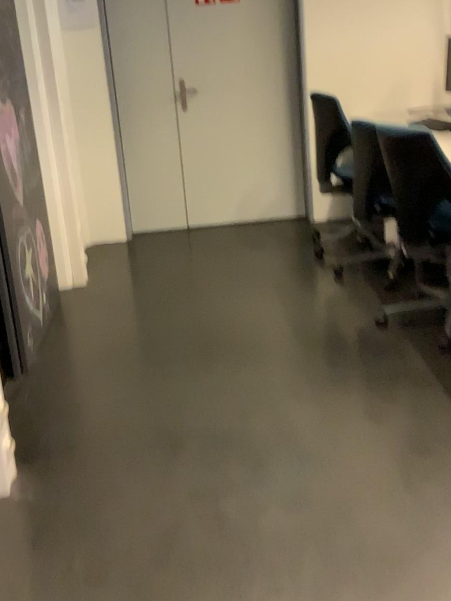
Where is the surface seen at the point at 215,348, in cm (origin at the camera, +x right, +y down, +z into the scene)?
(-5, 22, 383)

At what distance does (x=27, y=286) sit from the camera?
13.7 feet

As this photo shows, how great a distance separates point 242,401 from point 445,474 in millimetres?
895

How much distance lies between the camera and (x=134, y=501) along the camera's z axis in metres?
2.72

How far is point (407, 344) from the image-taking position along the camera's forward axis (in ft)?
12.2

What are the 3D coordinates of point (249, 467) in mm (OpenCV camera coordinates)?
(83, 570, 2859)

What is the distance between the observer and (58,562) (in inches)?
96.7

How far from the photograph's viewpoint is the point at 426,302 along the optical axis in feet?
13.1

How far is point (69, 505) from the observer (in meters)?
2.73

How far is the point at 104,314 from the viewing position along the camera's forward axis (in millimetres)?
4357

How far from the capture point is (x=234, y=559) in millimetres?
2410

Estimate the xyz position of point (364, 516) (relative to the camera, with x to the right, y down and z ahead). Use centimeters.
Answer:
(42, 66, 254)

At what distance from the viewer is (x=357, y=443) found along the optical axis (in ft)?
9.65
